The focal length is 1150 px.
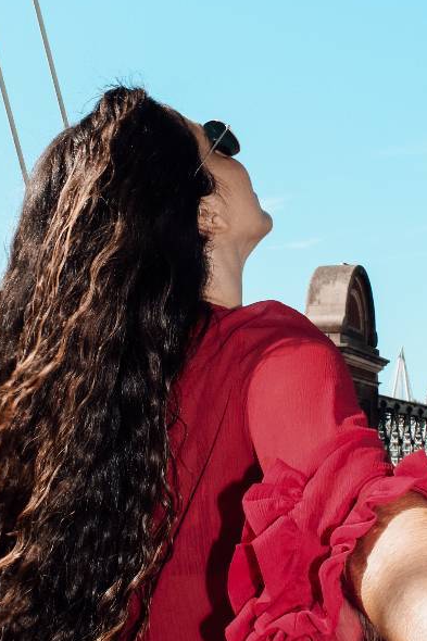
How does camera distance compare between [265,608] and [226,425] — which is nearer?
[265,608]

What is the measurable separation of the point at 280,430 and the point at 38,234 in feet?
1.97

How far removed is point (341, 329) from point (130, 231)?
15.7 meters

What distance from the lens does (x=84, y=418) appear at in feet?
4.50

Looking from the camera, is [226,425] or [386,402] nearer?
[226,425]

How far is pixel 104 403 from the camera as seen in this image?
1.37 metres

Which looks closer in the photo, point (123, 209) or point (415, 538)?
point (415, 538)

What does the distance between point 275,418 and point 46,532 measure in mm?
355

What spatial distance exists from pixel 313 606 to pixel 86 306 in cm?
52

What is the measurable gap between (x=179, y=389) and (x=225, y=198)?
1.09ft

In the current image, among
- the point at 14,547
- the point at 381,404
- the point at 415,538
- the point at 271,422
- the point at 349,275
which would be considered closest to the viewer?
the point at 415,538

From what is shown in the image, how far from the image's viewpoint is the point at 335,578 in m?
0.99

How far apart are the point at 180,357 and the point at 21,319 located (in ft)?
1.03

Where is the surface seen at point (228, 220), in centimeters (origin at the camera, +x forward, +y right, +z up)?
(159, 2, 14)

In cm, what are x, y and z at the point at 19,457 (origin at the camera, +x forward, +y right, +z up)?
(146, -25, -17)

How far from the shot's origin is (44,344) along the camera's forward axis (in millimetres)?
1453

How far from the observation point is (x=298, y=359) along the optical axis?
118cm

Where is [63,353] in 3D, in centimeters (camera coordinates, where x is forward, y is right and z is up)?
(141, -18, -4)

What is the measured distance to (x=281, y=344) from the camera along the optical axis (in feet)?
4.02

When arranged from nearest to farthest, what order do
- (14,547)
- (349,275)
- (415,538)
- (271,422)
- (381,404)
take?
1. (415,538)
2. (271,422)
3. (14,547)
4. (349,275)
5. (381,404)

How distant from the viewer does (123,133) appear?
1510 mm

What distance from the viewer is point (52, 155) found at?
5.26 ft

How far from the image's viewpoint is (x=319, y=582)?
3.34ft
